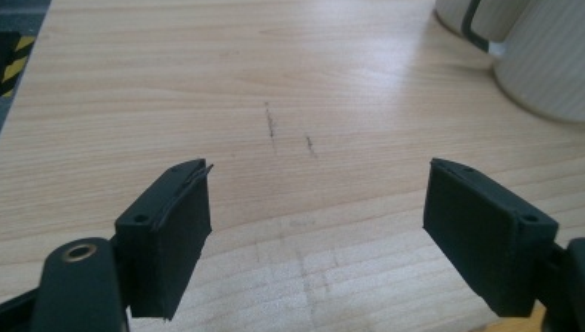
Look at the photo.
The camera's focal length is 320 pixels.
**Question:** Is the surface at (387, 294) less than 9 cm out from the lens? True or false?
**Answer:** False.

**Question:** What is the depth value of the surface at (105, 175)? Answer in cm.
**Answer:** 16.4 cm.

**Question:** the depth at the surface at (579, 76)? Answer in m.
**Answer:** 0.193 m.

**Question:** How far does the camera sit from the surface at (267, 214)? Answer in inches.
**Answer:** 6.3 in.

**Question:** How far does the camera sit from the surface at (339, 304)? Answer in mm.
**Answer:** 139 mm.

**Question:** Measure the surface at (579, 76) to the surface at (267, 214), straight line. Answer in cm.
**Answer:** 20.2 cm.

